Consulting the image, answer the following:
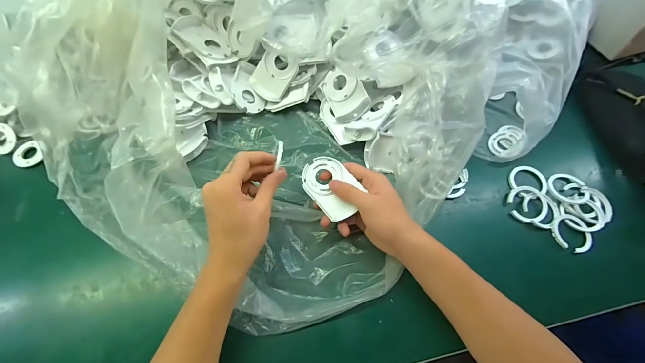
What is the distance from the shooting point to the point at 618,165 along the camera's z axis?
0.430 m

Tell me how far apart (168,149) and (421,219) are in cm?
33.2

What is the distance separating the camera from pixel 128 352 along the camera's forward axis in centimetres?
32.5

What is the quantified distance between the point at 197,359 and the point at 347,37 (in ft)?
1.245

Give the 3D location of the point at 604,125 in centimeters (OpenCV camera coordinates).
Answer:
(44.1, -8.8, 44.8)

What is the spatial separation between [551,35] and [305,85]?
40.7 cm

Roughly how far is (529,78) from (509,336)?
0.337 m

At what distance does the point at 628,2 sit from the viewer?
19.02 inches

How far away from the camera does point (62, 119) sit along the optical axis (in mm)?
356

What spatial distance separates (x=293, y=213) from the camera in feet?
1.240

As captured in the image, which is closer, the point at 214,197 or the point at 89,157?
the point at 214,197

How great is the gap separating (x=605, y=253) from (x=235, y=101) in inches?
21.53

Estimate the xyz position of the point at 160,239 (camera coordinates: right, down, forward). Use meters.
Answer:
(-0.194, 0.070, 0.344)

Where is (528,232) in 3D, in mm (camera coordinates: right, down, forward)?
(280, 69, 389)

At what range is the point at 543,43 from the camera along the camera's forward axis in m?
0.470

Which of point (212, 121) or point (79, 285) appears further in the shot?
point (212, 121)

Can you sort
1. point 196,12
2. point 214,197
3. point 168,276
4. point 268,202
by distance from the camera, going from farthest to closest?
point 196,12 → point 168,276 → point 268,202 → point 214,197

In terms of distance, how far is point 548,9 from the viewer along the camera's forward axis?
1.510 feet

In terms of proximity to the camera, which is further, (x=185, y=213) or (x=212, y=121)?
(x=212, y=121)

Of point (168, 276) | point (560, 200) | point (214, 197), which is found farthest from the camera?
point (560, 200)

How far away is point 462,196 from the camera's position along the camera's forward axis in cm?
40.9

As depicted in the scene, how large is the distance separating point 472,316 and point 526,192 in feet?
0.693

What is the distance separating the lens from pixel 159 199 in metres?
0.374
